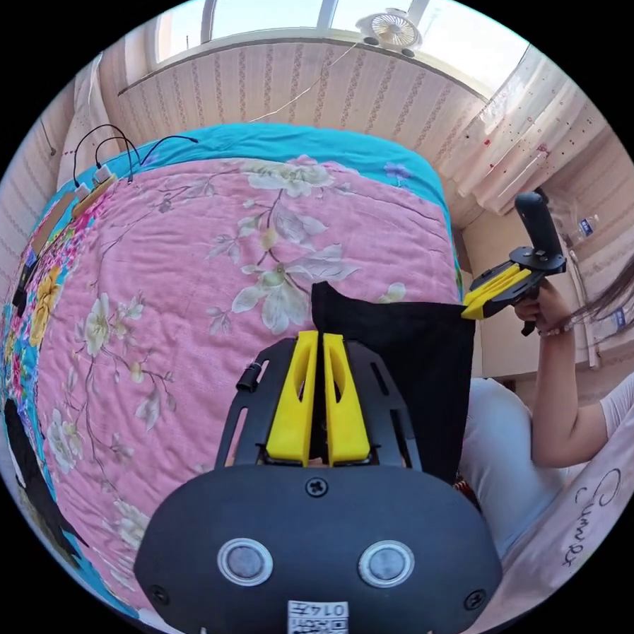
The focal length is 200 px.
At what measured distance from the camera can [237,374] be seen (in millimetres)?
227

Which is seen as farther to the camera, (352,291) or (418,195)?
(418,195)

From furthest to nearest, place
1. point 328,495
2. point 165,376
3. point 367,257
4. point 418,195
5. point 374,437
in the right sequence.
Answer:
1. point 418,195
2. point 367,257
3. point 165,376
4. point 374,437
5. point 328,495

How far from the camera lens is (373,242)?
0.310 metres

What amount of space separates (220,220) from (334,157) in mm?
306

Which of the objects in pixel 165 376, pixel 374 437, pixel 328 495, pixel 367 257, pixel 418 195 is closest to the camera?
pixel 328 495

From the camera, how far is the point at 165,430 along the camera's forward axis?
192 millimetres

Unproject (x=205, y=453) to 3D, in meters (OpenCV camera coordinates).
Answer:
(-0.142, 0.166, 0.189)

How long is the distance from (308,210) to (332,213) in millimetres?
42

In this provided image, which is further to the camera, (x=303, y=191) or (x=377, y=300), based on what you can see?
(x=303, y=191)

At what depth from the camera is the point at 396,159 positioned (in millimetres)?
409

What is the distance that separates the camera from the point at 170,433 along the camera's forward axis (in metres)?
0.192

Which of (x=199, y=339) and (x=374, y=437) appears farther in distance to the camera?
(x=199, y=339)

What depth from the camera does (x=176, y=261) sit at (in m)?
0.272

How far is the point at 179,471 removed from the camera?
175 mm

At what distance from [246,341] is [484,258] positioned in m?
1.558

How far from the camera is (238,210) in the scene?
31.3cm

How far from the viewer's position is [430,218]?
1.152ft

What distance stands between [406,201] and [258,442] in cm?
46.3

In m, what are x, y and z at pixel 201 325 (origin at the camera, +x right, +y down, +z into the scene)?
(-0.157, 0.009, 0.246)

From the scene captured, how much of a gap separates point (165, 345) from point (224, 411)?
0.127m

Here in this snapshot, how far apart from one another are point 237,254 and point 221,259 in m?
0.026

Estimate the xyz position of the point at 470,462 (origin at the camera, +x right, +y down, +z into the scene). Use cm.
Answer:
(26.9, 25.1, 22.3)
